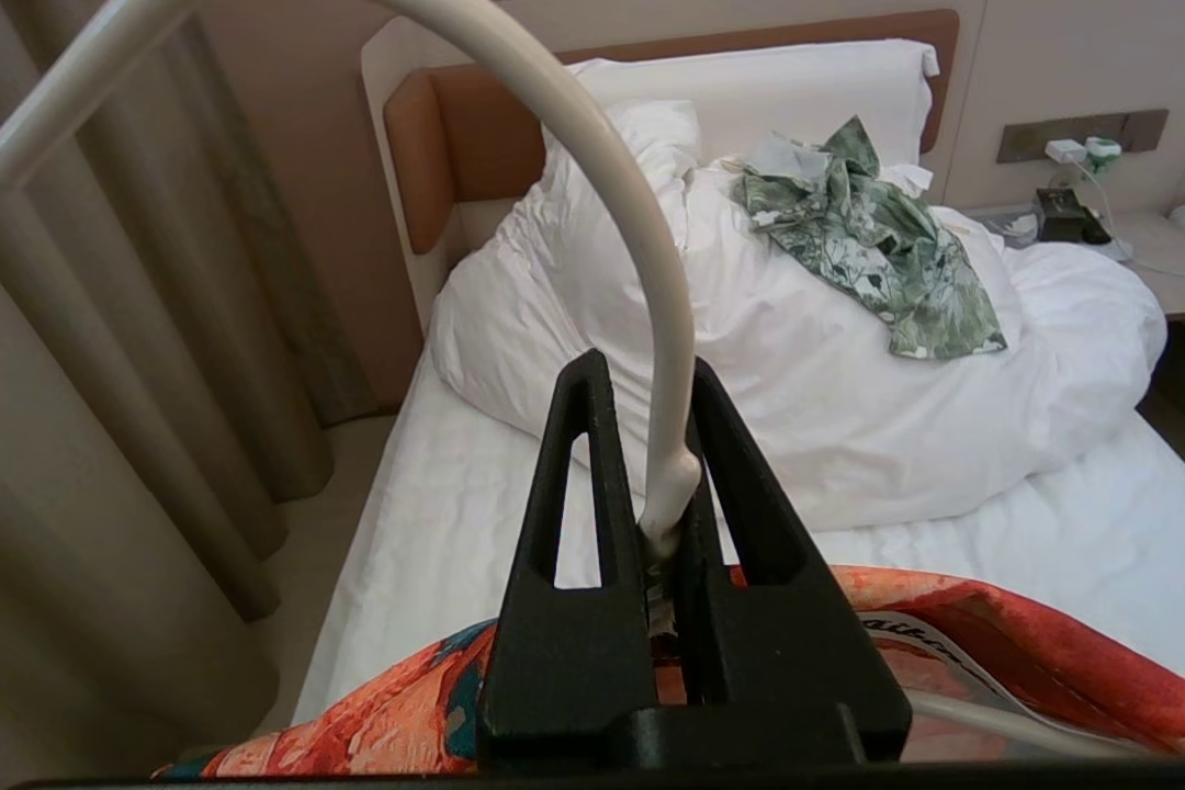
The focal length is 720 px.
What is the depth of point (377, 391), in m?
2.200
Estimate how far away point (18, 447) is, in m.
1.225
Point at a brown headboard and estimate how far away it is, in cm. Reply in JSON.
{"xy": [464, 130], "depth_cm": 154.6}
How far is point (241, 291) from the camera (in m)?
1.807
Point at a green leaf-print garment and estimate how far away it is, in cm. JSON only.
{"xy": [859, 232], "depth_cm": 93.5}
